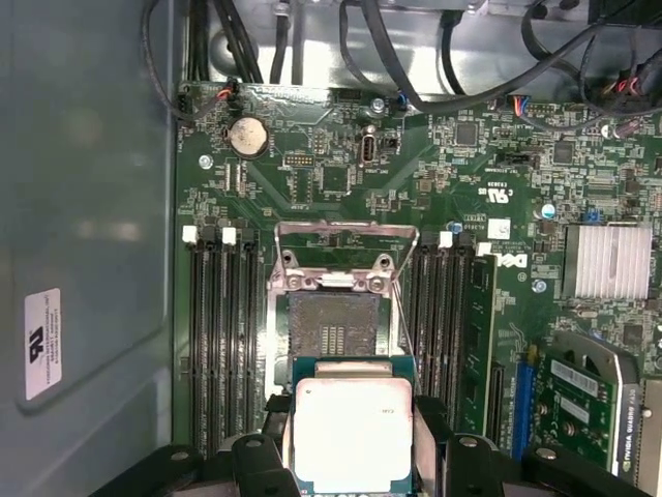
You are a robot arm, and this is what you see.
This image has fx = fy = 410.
Question: What's the distance to point (53, 178) from the camera position in inches? Answer in a sentence.
Answer: Relative to the camera, point (53, 178) sits at a depth of 4.9 in.

Question: Is point (447, 324) less than 4 in from the camera?
Answer: No.

Question: What's the distance to point (610, 51) from the camera position in inches? Answer in a sentence.
Answer: From the lens, point (610, 51) is about 9.7 in away.

Question: Compare the depth of point (72, 339) and point (334, 245); which is closer to the camera? Answer in a sentence.
Answer: Depth-wise, of point (72, 339) and point (334, 245), the nearer is point (72, 339).

Question: Is the gap between the camera and point (175, 77) smaller than 20 in?
Answer: Yes.

Question: Please tell me the depth of point (205, 53) as seen from the camera. Answer in inches. Answer in a sentence.
Answer: Judging by eye, point (205, 53) is 9.4 in from the camera.

